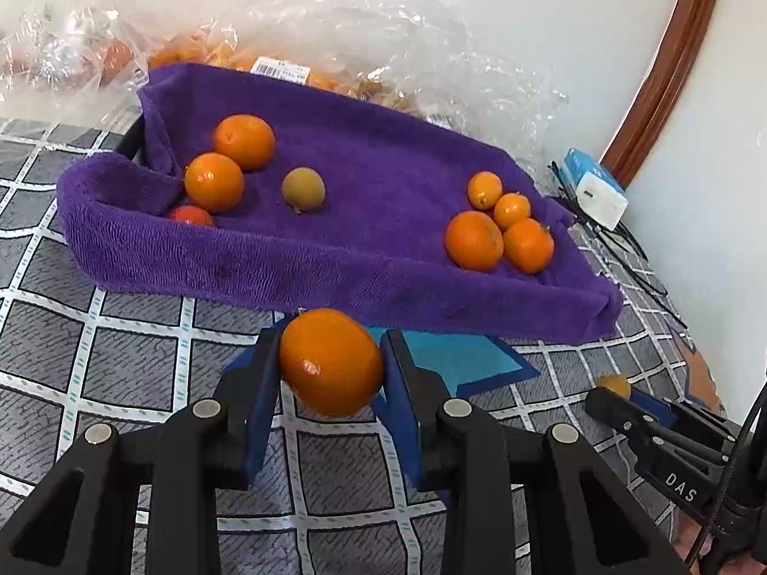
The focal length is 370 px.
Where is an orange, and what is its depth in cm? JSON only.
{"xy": [331, 360], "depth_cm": 10.1}
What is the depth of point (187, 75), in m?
0.25
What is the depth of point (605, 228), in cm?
43.2
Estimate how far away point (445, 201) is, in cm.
28.6
